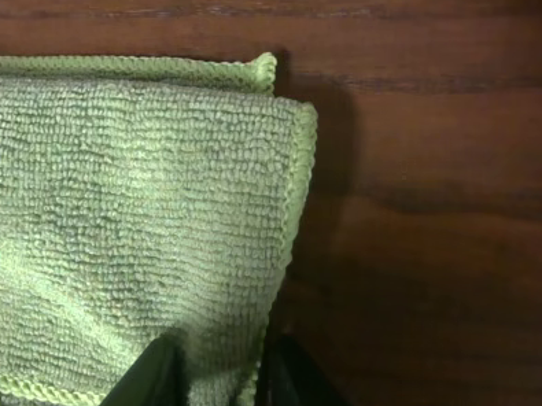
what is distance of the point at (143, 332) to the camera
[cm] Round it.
9cm
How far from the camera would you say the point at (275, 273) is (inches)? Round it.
4in
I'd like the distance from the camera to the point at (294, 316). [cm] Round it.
10cm
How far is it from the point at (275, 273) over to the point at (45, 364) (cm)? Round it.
6cm
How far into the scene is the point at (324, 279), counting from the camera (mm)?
100mm
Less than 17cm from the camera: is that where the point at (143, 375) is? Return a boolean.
true
